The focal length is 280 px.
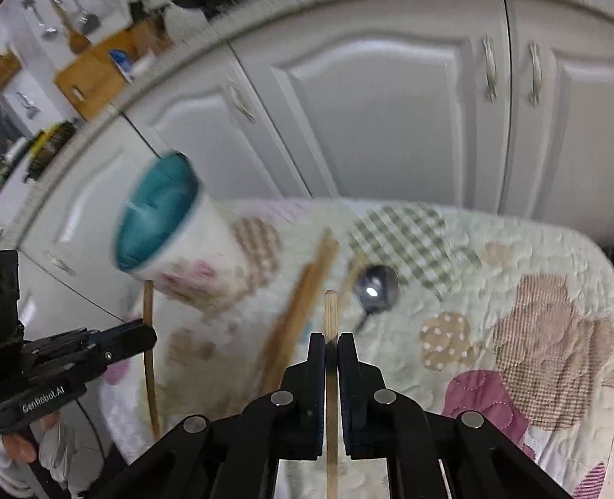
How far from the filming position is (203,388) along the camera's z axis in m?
0.244

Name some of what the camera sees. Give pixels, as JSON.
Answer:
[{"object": "thinner stick", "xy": [331, 312]}]

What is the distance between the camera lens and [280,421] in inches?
2.71

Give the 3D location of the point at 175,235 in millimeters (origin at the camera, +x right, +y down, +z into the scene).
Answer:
(-108, -13, 212)

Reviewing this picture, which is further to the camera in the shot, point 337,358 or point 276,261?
point 276,261

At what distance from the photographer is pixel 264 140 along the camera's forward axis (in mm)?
583

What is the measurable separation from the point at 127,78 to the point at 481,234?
1.187 meters

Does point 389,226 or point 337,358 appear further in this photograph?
point 389,226

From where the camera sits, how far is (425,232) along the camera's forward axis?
0.250 metres

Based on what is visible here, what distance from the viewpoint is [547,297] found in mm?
166

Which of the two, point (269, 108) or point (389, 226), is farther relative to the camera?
point (269, 108)

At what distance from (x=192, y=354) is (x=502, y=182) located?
57.6 centimetres

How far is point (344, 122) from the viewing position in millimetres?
477

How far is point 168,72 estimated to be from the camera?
460mm

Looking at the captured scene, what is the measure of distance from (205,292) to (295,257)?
0.331ft

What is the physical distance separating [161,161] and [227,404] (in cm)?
25.2

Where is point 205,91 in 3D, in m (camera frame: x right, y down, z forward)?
(-0.218, -0.337, 0.499)

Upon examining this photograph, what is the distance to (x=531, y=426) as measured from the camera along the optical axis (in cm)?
11.9
